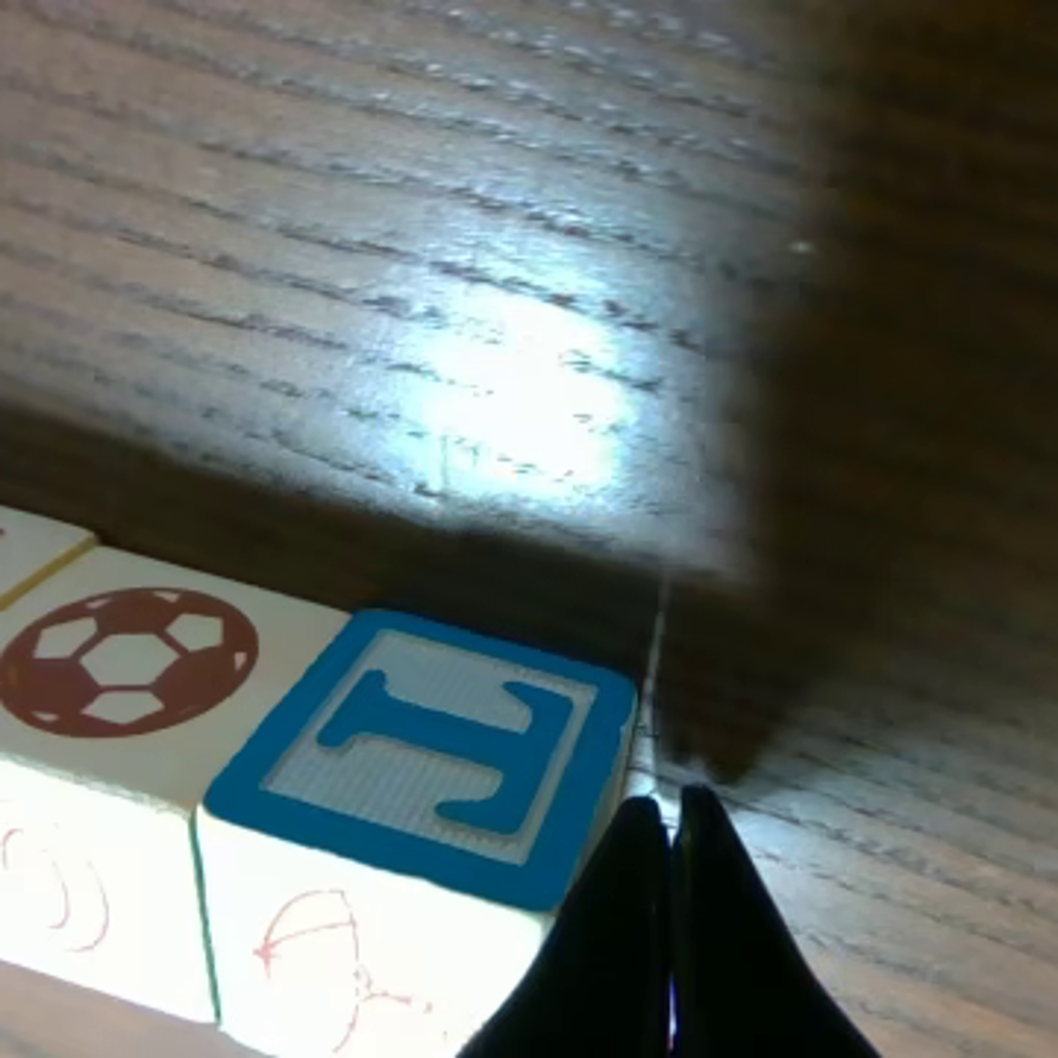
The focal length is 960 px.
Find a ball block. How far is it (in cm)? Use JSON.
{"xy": [66, 724], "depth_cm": 8.4}
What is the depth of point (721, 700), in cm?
9.3
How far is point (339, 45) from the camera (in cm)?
7.2
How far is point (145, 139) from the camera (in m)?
0.079
